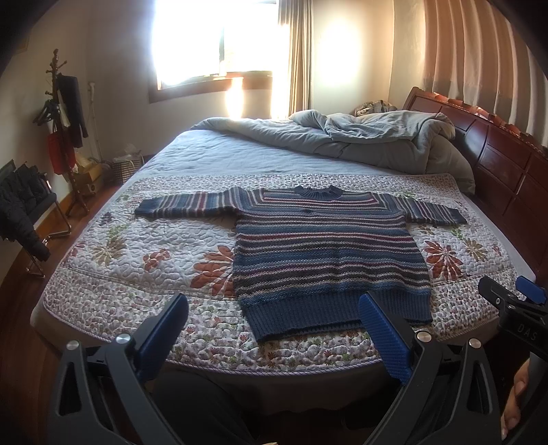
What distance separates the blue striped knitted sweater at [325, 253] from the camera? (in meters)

Maybe 0.501 meters.

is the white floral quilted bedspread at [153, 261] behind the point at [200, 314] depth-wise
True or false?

true

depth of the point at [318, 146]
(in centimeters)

Roughly 111.5 centimeters from the viewpoint.

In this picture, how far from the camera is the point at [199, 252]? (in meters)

It's 0.503 meters away.

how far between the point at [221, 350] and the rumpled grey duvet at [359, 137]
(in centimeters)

About 114.2 centimeters.

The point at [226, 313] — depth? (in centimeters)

Looks like 38.9 centimeters.

